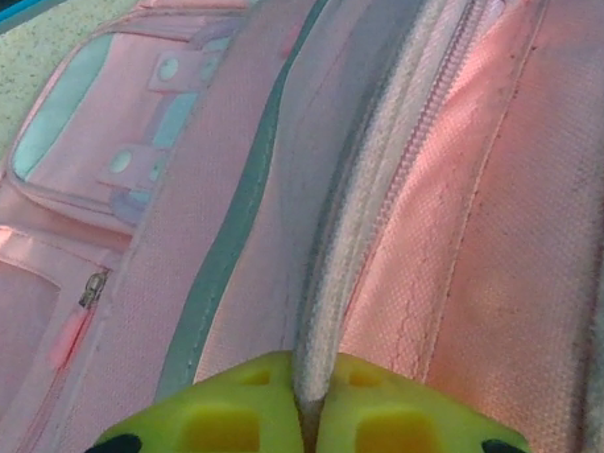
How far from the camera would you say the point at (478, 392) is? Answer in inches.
Approximately 3.7 in.
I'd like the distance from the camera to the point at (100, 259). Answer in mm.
Approximately 289 mm.
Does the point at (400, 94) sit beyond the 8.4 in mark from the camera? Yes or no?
No.
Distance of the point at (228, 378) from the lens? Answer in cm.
Approximately 8.0 cm.
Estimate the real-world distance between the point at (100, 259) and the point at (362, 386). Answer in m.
Approximately 0.243 m.
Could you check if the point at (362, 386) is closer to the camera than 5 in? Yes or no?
Yes.
